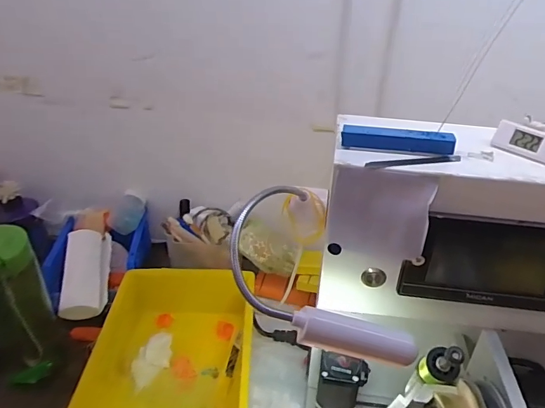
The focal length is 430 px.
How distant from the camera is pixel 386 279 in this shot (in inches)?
14.72

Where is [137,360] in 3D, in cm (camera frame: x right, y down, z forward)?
(-16.9, 19.7, 55.6)

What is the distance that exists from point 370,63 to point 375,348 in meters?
0.401

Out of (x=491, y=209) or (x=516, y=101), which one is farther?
(x=516, y=101)

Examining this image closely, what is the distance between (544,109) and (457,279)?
315 mm

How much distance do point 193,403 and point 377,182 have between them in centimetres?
35.1

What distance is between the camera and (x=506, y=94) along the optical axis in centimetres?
57.8

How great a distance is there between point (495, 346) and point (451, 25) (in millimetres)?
399

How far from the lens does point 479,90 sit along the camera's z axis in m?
0.579

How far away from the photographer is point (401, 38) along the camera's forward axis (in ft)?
1.805

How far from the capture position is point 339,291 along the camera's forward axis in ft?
1.281

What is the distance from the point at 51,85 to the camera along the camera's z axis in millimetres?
715

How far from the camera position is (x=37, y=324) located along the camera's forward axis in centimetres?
53.4

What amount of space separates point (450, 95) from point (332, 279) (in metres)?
0.352

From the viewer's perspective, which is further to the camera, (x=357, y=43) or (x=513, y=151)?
(x=357, y=43)

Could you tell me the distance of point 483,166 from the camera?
0.326 m

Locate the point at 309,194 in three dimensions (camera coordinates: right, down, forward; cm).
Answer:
(3.2, -0.8, 36.9)

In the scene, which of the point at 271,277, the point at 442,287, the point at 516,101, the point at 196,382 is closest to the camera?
the point at 442,287

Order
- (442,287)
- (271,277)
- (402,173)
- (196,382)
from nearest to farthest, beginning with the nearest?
(402,173)
(442,287)
(196,382)
(271,277)

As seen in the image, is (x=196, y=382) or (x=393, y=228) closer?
(x=393, y=228)

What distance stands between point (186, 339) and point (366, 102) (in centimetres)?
42.5

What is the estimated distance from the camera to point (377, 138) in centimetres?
33.1

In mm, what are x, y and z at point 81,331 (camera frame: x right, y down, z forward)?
(-260, 174, 607)
